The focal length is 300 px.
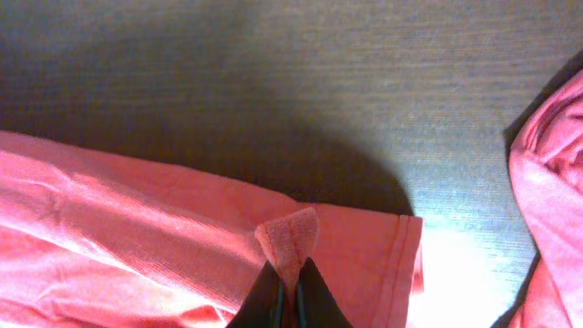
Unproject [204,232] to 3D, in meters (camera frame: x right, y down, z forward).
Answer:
(-0.055, 0.045, 0.191)

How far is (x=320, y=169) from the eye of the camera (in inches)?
8.68

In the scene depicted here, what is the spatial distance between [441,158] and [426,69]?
0.198ft

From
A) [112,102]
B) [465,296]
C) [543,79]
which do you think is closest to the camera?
[543,79]

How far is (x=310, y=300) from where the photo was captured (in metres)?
0.064

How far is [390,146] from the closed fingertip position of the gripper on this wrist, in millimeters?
141

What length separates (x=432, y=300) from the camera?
22.5 centimetres

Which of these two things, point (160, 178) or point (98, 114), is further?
point (98, 114)

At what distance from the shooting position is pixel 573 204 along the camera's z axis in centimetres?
18.4

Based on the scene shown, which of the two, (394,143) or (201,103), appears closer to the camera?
(394,143)

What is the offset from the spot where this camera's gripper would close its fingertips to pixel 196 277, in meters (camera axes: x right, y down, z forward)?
(-0.057, 0.035, 0.086)

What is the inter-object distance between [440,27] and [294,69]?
9.7 centimetres

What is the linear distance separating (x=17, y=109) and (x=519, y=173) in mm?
404

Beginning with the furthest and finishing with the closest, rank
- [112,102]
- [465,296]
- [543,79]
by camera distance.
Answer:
[112,102], [465,296], [543,79]

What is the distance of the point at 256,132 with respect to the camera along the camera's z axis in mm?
225

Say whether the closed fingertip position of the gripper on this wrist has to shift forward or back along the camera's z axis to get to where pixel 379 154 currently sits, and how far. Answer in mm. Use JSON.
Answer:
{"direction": "forward", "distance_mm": 115}

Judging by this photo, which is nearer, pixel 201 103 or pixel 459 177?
pixel 459 177

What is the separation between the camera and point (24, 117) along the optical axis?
264 mm

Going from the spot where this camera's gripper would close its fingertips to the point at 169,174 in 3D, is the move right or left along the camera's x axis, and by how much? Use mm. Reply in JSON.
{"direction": "left", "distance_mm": 90}

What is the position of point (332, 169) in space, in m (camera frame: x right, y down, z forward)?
(0.033, 0.005, 0.219)

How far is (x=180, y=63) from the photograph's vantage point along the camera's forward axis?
226 millimetres

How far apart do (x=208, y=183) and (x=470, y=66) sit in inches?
7.69

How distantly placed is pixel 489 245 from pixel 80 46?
1.150 feet

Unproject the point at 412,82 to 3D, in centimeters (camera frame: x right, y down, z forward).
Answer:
(8.2, -5.4, 19.6)

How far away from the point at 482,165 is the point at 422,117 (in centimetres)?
5.2

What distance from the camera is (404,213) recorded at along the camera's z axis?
0.706 ft

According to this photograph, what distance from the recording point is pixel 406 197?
21.3cm
